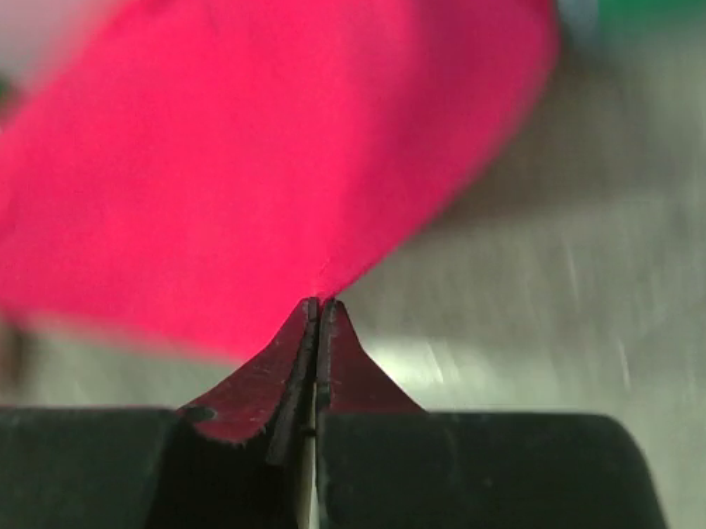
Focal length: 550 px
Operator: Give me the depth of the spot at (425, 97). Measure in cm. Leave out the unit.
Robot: 28.9
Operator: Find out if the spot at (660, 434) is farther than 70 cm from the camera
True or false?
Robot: false
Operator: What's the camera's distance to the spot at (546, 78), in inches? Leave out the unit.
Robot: 15.2
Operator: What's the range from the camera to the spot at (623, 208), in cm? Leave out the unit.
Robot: 34.4
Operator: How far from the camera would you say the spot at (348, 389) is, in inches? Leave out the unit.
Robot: 3.4
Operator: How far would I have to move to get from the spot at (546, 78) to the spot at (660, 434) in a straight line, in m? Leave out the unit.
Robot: 0.240
